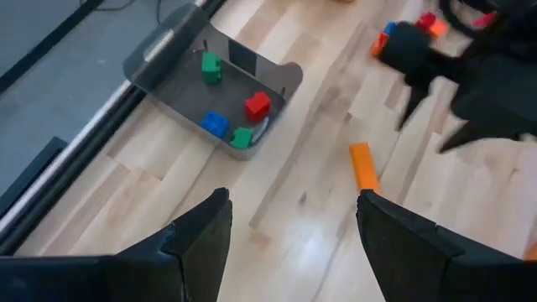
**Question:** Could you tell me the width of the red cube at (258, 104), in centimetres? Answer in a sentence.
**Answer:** The physical width of the red cube at (258, 104) comes out to 4.0cm.

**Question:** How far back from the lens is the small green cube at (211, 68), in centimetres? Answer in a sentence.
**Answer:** The z-distance from the camera to the small green cube at (211, 68) is 38.7cm.

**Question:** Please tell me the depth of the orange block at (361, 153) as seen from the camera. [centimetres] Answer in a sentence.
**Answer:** The distance between the lens and the orange block at (361, 153) is 39.1cm.

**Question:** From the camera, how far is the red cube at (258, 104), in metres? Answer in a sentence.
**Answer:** The red cube at (258, 104) sits 0.378m from the camera.

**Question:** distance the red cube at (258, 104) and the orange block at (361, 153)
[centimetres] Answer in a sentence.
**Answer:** The straight-line distance between the red cube at (258, 104) and the orange block at (361, 153) is 16.4cm.

